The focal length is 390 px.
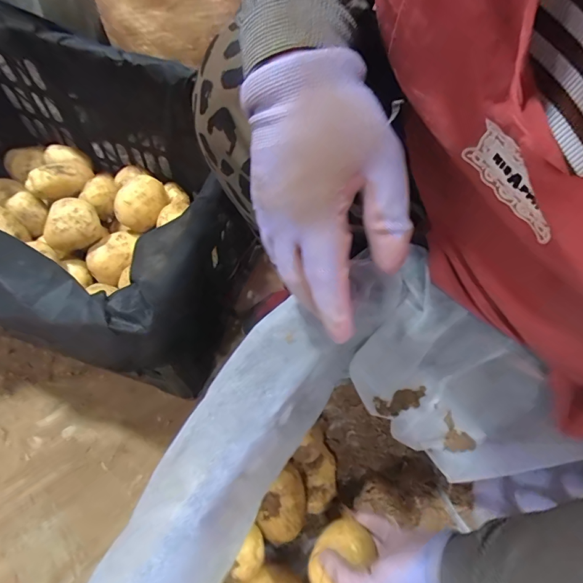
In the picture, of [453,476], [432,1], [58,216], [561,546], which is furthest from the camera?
[58,216]

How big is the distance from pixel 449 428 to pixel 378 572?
0.606 feet

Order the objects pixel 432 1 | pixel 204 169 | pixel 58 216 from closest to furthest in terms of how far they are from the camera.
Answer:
pixel 432 1 < pixel 58 216 < pixel 204 169

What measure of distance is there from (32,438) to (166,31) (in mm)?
576

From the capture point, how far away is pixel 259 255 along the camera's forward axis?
2.269ft

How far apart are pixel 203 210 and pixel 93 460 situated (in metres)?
0.386

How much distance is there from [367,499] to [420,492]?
7.4 centimetres

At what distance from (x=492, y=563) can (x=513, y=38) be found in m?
0.333

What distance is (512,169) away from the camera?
0.185 metres

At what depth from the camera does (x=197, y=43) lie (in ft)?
1.719

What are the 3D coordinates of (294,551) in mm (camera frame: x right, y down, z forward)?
(4, 320, 475)

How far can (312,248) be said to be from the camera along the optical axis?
21.4cm

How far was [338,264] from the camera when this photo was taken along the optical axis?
0.215 m

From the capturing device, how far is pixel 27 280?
333 mm

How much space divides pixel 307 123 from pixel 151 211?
0.444m

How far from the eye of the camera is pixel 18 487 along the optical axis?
0.505 m

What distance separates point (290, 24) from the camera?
207mm

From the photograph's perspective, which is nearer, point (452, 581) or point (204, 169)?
point (452, 581)

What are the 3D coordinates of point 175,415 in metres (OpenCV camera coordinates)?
(-0.166, 0.176, 0.549)

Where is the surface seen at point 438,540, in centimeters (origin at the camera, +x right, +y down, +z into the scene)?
(13.0, 22.1, 34.2)

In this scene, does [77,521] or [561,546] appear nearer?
[561,546]

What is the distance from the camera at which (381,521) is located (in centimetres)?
41.6

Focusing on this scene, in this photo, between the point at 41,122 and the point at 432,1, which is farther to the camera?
the point at 41,122
